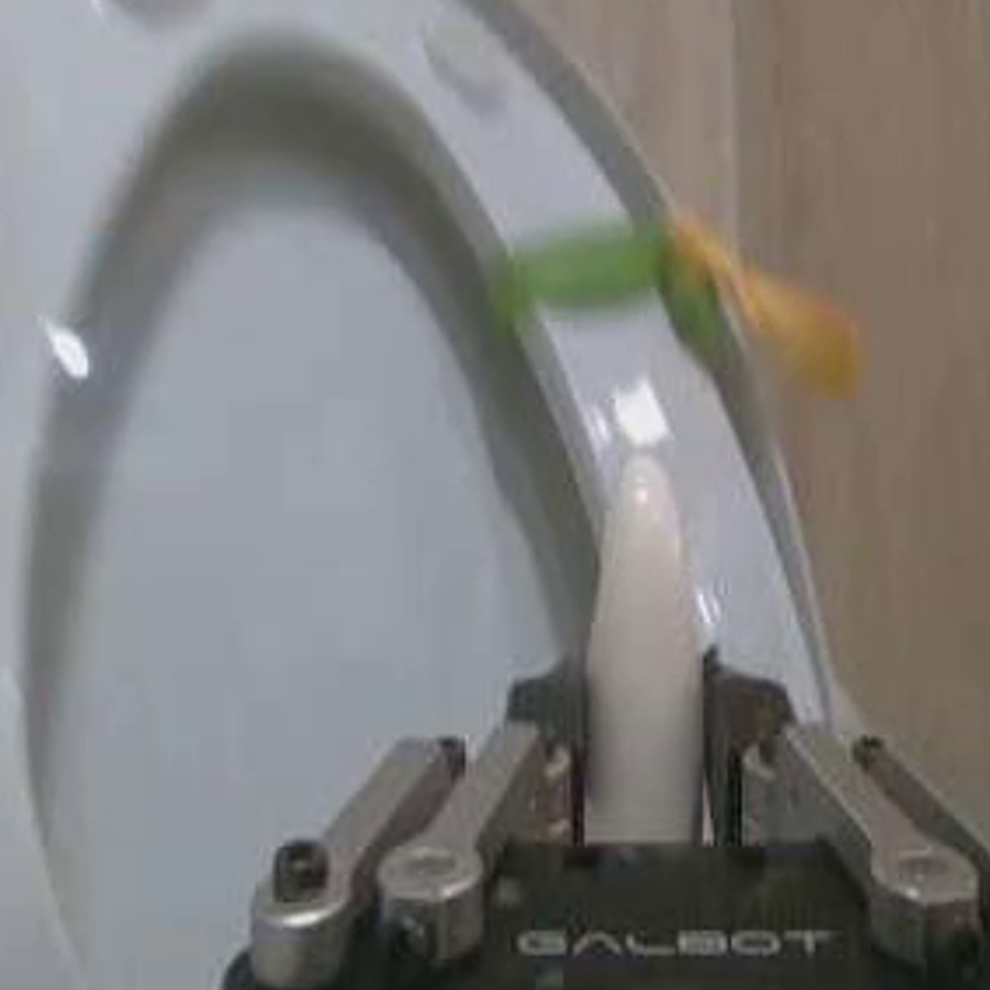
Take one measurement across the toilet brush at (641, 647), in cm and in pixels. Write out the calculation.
Real span ≈ 2.0 cm
Endpoints: (590, 645), (705, 651)
Span in the image = sqrt((705 - 590)^2 + (651 - 645)^2) = 115 px
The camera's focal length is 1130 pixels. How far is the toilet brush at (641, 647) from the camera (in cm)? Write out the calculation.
Depth = focal length * real span / span in the image = 1130 * 2.0 / 115 = 19.7 cm
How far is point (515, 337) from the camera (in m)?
0.465
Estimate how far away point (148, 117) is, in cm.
40.1
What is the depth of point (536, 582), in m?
0.461
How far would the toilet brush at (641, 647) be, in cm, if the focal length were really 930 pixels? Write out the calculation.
Depth = focal length * real span / span in the image = 930 * 2.0 / 115 = 16.2 cm
